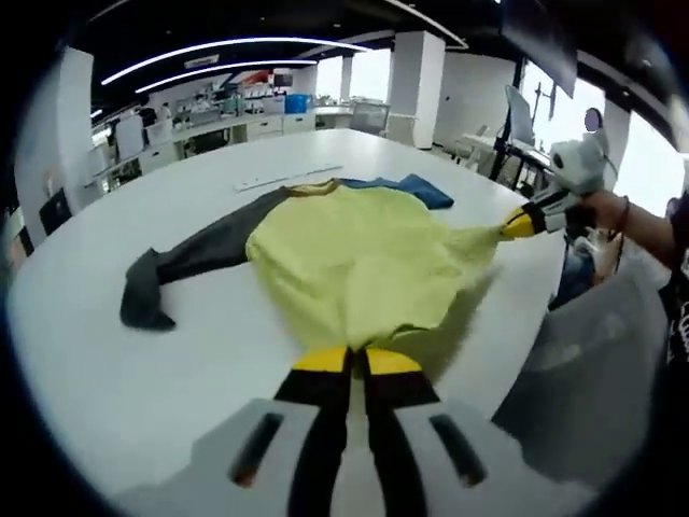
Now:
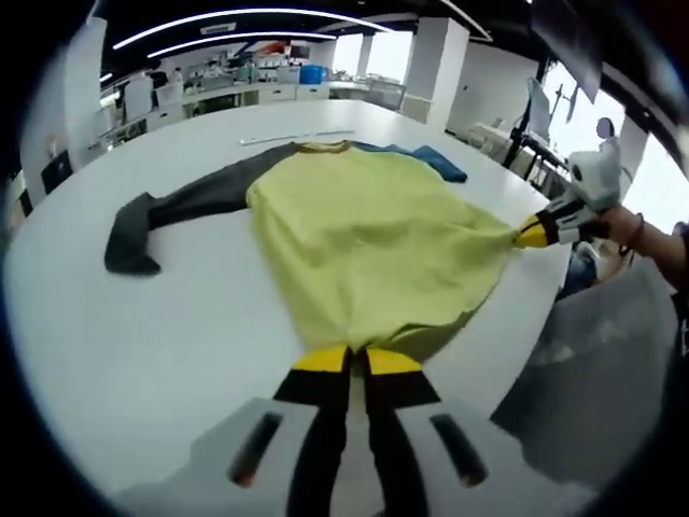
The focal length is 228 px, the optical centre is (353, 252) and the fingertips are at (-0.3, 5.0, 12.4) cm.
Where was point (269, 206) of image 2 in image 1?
[270, 257]
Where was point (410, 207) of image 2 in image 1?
[399, 240]
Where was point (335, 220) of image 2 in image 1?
[331, 259]
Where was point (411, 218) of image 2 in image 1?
[401, 249]
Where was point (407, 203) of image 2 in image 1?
[396, 237]
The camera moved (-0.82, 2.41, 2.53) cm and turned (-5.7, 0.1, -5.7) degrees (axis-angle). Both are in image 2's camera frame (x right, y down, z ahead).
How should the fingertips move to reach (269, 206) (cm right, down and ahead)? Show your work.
In image 1: (270, 257)
Lens distortion: too large to triangulate
Depth by eye ≈ 24.9 cm
Right of the camera ≈ -9.7 cm
Down from the camera ≈ -5.4 cm
Offset = (right, down, depth) - fingertips = (-9.7, -5.4, 24.9) - (-0.3, 5.0, 12.4) = (-9.4, -10.4, 12.5) cm
Would the fingertips close on that exact spot? no
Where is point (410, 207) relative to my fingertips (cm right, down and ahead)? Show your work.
In image 1: (399, 240)
Lens distortion: too large to triangulate
Depth by eye ≈ 28.0 cm
Right of the camera ≈ 7.4 cm
Down from the camera ≈ -5.8 cm
Offset = (right, down, depth) - fingertips = (7.4, -5.8, 28.0) - (-0.3, 5.0, 12.4) = (7.7, -10.8, 15.6) cm
Would the fingertips close on that exact spot? no
